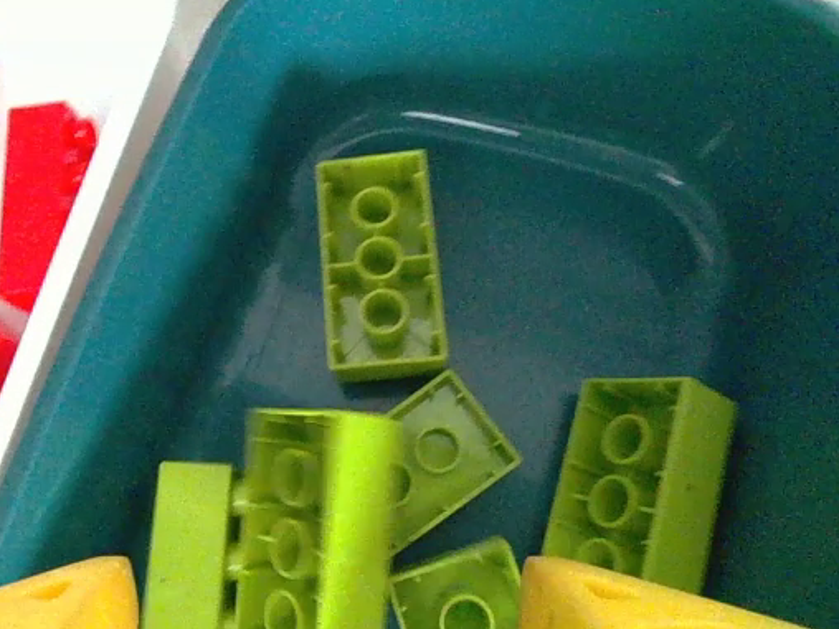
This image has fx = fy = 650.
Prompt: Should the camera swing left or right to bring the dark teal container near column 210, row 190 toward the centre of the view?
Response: left

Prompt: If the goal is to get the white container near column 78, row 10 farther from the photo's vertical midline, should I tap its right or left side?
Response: right

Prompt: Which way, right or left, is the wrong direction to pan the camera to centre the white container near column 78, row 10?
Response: right

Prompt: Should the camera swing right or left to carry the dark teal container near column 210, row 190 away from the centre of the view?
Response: right

